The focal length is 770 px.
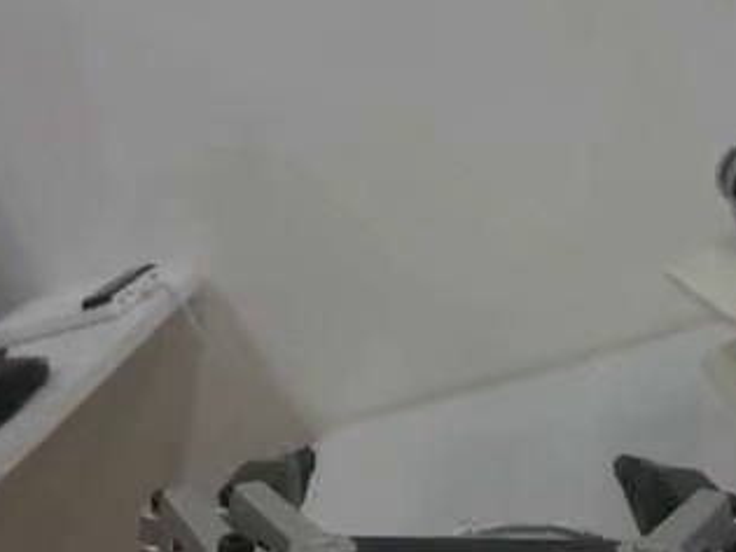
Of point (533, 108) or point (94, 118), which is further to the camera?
point (94, 118)

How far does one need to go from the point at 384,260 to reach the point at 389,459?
189 mm

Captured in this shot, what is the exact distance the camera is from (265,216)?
2.505 ft

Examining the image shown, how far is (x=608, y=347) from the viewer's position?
730 millimetres

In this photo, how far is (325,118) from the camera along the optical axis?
71.9 centimetres

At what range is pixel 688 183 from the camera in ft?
2.19

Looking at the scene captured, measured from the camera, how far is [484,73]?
0.68 metres

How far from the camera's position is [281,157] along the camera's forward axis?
741 millimetres

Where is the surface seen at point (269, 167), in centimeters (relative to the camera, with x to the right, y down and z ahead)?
(-9.2, -10.4, 74.6)

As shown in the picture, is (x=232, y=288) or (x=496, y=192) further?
(x=232, y=288)

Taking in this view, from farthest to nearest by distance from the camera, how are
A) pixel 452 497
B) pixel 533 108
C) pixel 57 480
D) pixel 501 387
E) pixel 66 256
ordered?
1. pixel 57 480
2. pixel 66 256
3. pixel 501 387
4. pixel 533 108
5. pixel 452 497

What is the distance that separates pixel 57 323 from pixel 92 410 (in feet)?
0.56

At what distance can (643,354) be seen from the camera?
0.69 m

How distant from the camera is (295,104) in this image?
0.72m

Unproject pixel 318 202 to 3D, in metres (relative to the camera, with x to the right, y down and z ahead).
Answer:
(-0.045, -0.071, 0.748)

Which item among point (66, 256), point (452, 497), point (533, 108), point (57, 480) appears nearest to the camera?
point (452, 497)

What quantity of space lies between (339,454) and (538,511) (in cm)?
24.9

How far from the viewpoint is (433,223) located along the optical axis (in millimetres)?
731

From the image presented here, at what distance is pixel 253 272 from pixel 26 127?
26.1 centimetres

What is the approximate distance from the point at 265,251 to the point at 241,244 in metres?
0.02

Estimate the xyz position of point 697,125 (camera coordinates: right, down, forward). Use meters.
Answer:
(0.290, -0.132, 0.650)

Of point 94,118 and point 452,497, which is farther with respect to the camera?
point 94,118

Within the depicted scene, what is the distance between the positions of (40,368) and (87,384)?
0.04 meters
